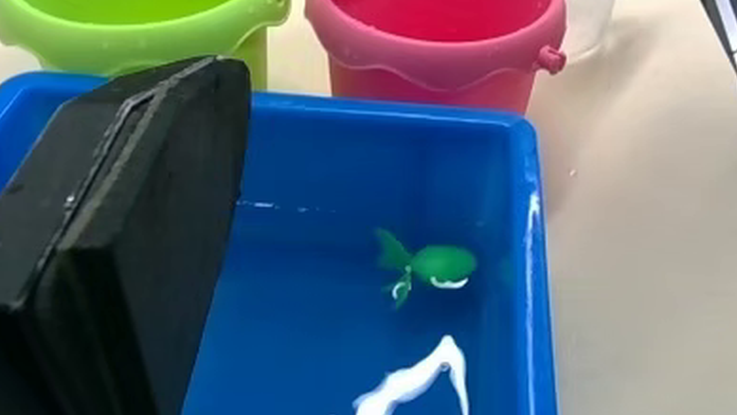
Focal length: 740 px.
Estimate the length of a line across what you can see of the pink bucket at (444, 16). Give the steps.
True size ≈ 10.5 cm
Edges: (305, 4), (563, 28)
Size in pixels = √((563 − 305)² + (28 − 4)²) = 259 px
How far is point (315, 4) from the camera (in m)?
0.300
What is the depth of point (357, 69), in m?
0.293
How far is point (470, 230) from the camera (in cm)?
28.4
